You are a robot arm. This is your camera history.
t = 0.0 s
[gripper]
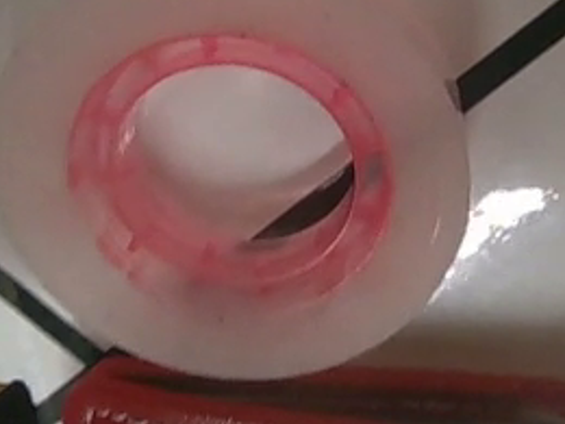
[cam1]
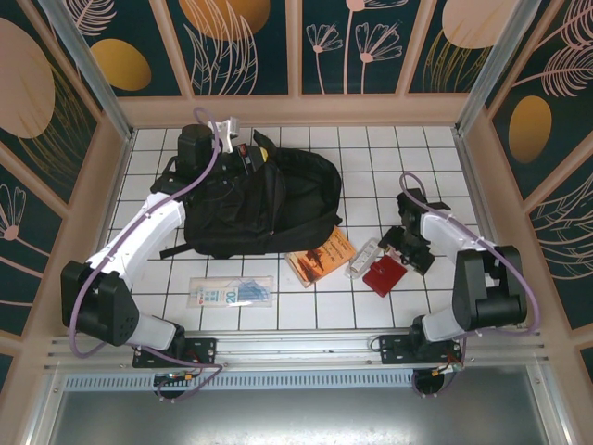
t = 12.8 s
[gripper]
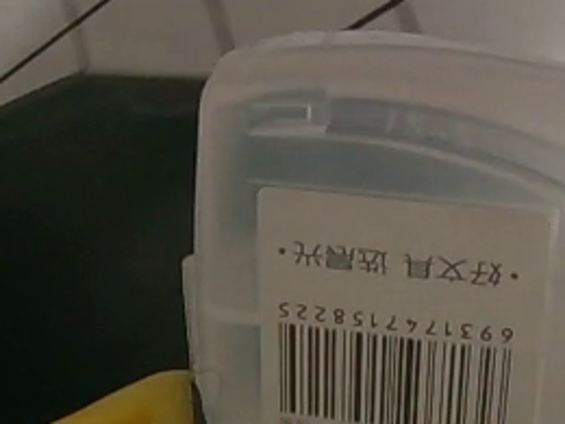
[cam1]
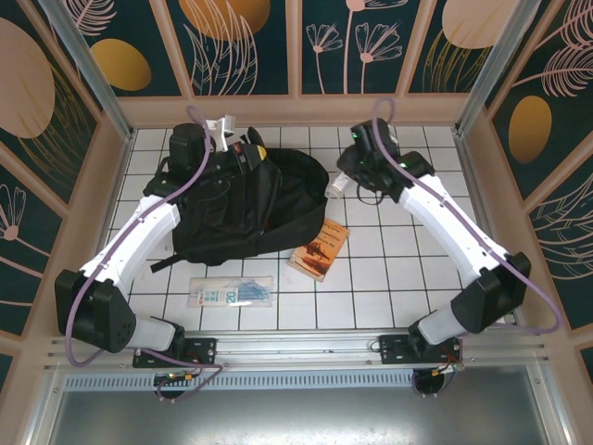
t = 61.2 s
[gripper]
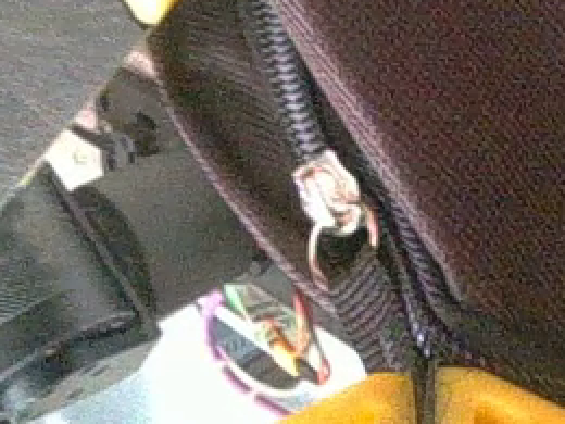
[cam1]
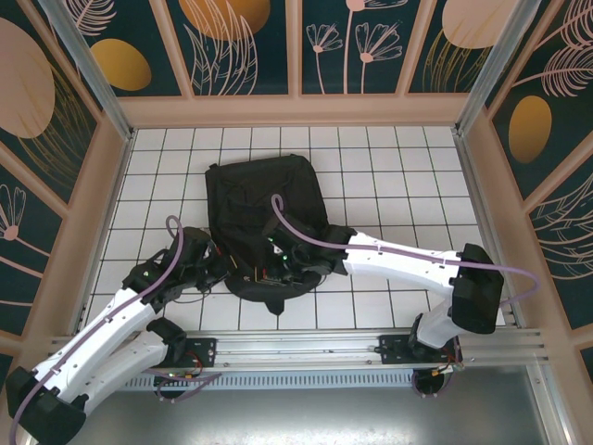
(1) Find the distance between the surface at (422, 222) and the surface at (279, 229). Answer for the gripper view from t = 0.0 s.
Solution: Roughly 2.1 cm
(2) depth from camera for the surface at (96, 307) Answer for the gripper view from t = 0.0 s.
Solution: Roughly 10.6 cm
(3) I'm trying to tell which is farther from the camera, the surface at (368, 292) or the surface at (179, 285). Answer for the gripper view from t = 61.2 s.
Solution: The surface at (179, 285)
